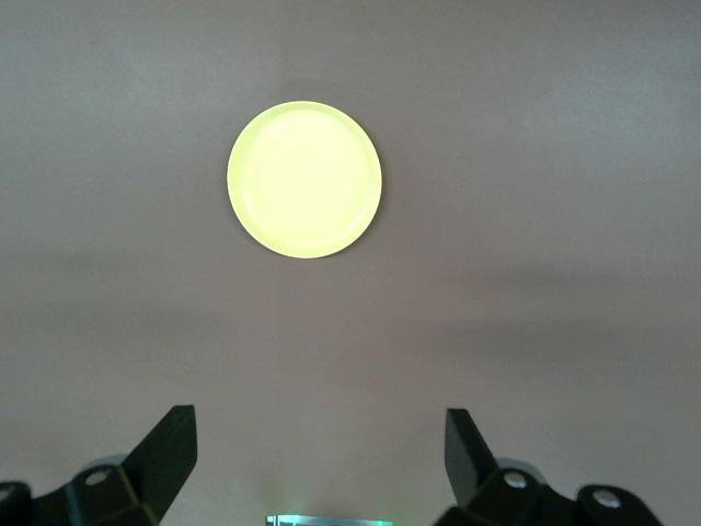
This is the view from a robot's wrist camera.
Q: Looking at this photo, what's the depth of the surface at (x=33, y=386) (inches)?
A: 23.5 in
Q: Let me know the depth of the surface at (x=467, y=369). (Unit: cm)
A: 57.1 cm
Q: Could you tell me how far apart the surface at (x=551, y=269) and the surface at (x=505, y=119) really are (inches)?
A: 7.6 in
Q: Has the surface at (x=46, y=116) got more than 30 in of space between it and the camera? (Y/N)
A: N
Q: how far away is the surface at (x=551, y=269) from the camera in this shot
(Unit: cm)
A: 53.4 cm
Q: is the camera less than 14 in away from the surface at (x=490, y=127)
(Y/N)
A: N
